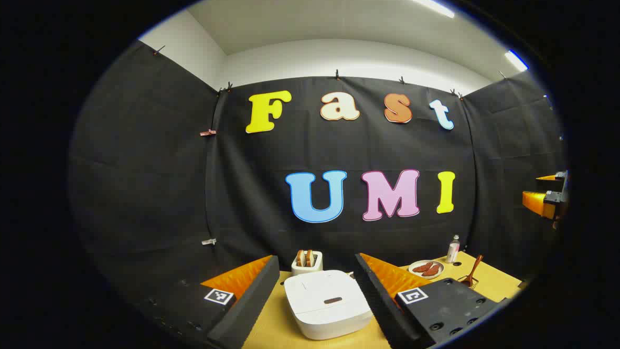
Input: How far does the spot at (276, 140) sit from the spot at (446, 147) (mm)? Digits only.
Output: 1114
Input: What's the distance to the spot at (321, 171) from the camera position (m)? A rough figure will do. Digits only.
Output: 0.91
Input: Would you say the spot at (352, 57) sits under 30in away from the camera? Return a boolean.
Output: false
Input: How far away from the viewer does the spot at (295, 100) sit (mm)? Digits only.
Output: 959
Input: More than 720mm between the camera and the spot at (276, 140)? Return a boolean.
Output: true
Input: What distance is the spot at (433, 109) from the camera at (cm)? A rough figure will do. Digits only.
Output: 88
